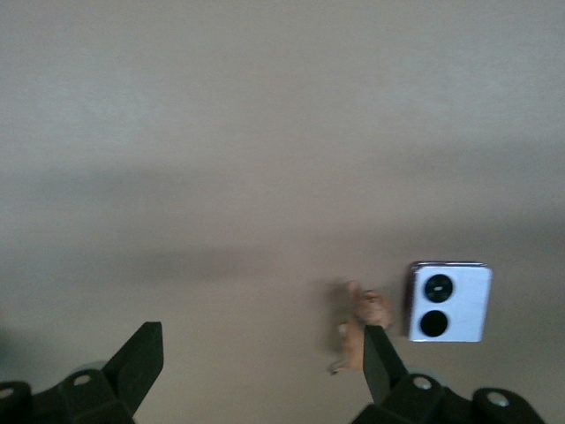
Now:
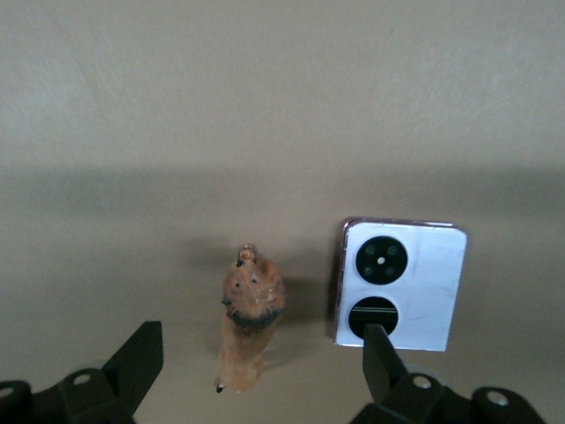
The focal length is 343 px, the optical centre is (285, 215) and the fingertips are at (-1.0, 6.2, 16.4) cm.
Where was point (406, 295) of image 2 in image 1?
[454, 308]
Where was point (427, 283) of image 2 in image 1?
[467, 301]
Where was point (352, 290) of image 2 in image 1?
[420, 306]
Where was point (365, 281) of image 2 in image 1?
[428, 301]
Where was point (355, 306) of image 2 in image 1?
[423, 317]
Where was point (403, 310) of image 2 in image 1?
[452, 317]
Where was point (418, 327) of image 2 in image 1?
[462, 327]
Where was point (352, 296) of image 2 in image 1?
[421, 310]
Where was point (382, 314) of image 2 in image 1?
[440, 320]
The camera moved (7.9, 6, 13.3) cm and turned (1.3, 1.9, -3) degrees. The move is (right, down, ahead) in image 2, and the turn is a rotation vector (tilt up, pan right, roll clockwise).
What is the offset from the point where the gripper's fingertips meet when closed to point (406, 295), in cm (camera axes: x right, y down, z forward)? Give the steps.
Match in image 1: (454, 308)
Lens distortion: small, but there's too little parallax to triangulate reliably
Depth ≈ 21.1 cm
Right of the camera = (x - centre x) · depth / focal length = (406 - 285) · 21.1 / 343 = 7.4 cm
Down from the camera = (y - centre y) · depth / focal length = (295 - 215) · 21.1 / 343 = 4.9 cm
Offset = (right, down, depth) - fingertips = (7.4, 4.9, 21.1) - (-1.0, 6.2, 16.4) = (8.4, -1.3, 4.7) cm
Is that point where the fingertips would close? no
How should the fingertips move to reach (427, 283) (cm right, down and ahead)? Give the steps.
Match in image 1: (467, 301)
Lens distortion: small
With the camera's turn undone = (467, 301) rotated by (-1.3, -1.9, 3) degrees = (449, 317)
Shift in y = 317 - 283 = 34 px
Pixels from centre = 317 - 215 = 102 px
Depth = (focal length · move down - pixels from centre · move ahead) / shift = (343 · 6 - 102 · 13.3) / 34 = (2058 - 1356.6) / 34 = 701.4 / 34 = 20.6 cm
Right of the camera = (x - centre x) · depth / focal length = (427 - 285) · 20.6 / 343 = 8.5 cm
Down from the camera = (y - centre y) · depth / focal length = (283 - 215) · 20.6 / 343 = 4.1 cm
Offset = (right, down, depth) - fingertips = (8.5, 4.1, 20.6) - (-1.0, 6.2, 16.4) = (9.5, -2.1, 4.2) cm
Is that point where the fingertips would close? no
